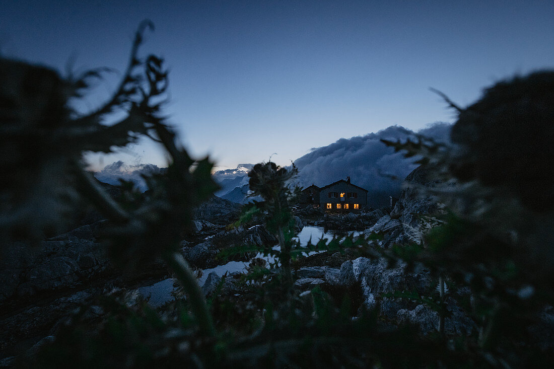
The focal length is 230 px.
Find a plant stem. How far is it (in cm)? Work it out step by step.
Position in the image: (191, 291)
Edges: (172, 252), (212, 336)
Size in pixels = √((212 − 172)² + (336 − 252)²) = 93 px
Real size ≈ 7.5 cm
Distance from the camera = focal length × real size ÷ size in pixels = 230 × 7.5 ÷ 93 = 18.5 cm
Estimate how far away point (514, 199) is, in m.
0.18
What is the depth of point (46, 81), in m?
0.17
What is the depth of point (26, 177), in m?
0.17
